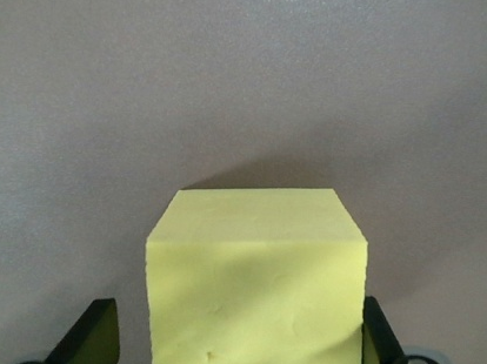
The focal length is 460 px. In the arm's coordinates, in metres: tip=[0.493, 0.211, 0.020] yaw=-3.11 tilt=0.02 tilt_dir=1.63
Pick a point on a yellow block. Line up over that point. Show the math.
Yellow block: pixel (255, 315)
Spot straight below the gripper: (235, 310)
Gap right in the picture ≈ 0.009 m
Gap up in the picture ≈ 0.017 m
Picture right, in the arm's axes = (cos(yaw), sin(yaw)) = (cos(-3.11), sin(-3.11)) = (-1.000, -0.032)
Picture up, in the arm's axes = (-sin(yaw), cos(yaw)) = (0.032, -1.000)
Move = gap right · picture right + gap up · picture up = 0.009 · (-1.000, -0.032) + 0.017 · (0.032, -1.000) = (-0.008, -0.017) m
Goal = tip + move = (0.493, 0.211) + (-0.008, -0.017) = (0.485, 0.194) m
Length of the move = √((-0.008)² + (-0.017)²) = 0.019 m
Lined up already (within 0.02 m)? 0.019 < 0.02, so yes
